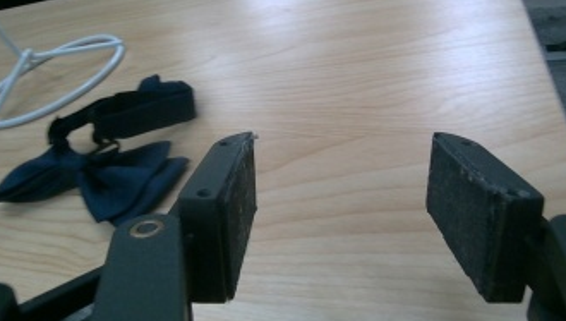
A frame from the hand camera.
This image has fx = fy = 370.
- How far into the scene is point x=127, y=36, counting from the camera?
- 377 mm or so.
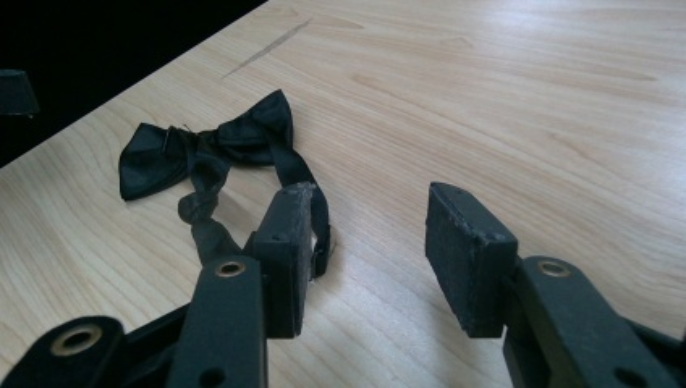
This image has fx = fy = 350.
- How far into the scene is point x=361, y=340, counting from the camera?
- 116 mm or so.
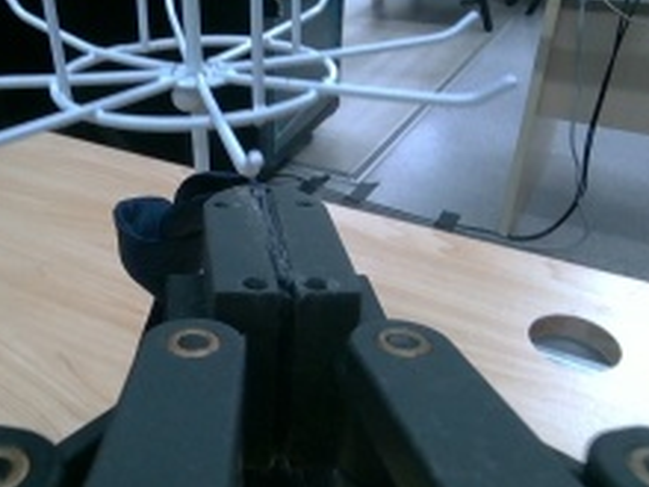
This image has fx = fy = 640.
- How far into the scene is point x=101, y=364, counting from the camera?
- 373 mm or so.
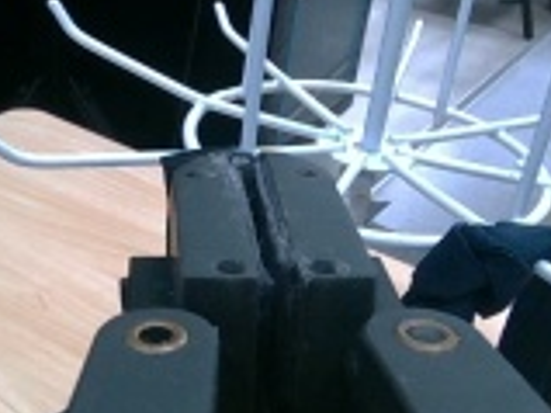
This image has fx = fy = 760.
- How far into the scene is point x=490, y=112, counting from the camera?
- 2507 mm or so.
